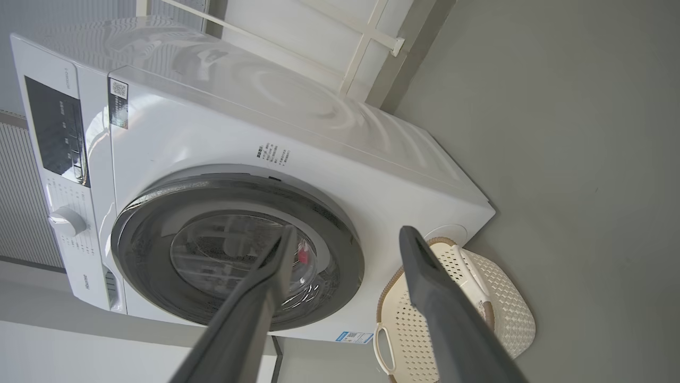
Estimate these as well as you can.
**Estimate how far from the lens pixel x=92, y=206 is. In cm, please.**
Its depth is about 45.4 cm.

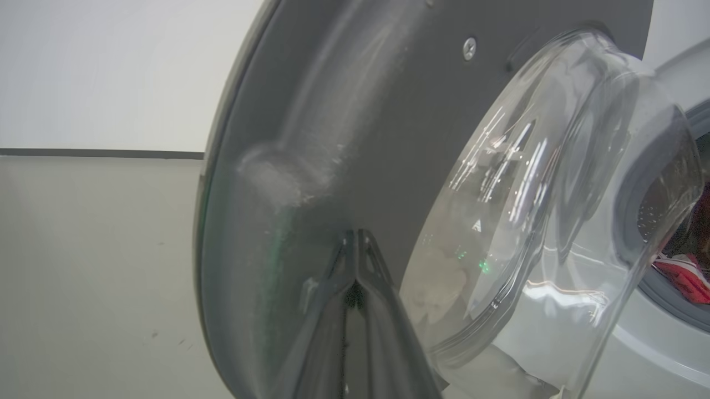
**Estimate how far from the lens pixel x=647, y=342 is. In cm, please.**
Its depth is about 40.3 cm.

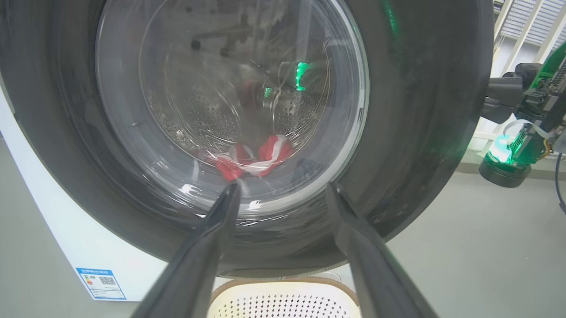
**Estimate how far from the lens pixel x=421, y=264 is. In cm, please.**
Its depth is about 69.3 cm.

